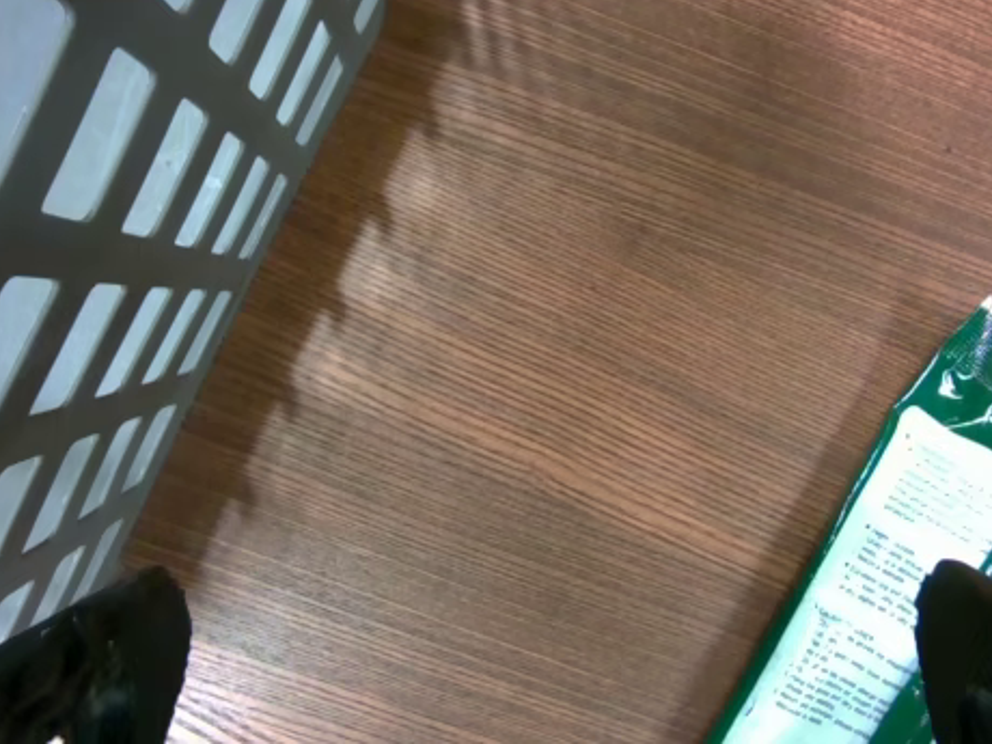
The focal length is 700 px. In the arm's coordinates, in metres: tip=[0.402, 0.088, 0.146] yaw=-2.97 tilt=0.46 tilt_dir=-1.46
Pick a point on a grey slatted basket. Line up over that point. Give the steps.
Grey slatted basket: pixel (104, 100)
Spot straight below the gripper: (539, 454)
Error right in the image ≈ -0.065 m
Error up in the image ≈ 0.070 m
Image right, in the arm's axes = (cos(yaw), sin(yaw)) = (cos(-2.97), sin(-2.97)) = (-0.985, -0.171)
Image up, in the arm's axes = (-sin(yaw), cos(yaw)) = (0.171, -0.985)
Move = error right × image right + error up × image up = -0.065 × (-0.985, -0.171) + 0.070 × (0.171, -0.985) = (0.076, -0.058) m
Target = tip + move = (0.402, 0.088) + (0.076, -0.058) = (0.478, 0.030) m
Distance to move = √(0.076² + (-0.058)²) = 0.096 m
Lined up to begin with (within 0.02 m)? 0.096 ≥ 0.02, so no
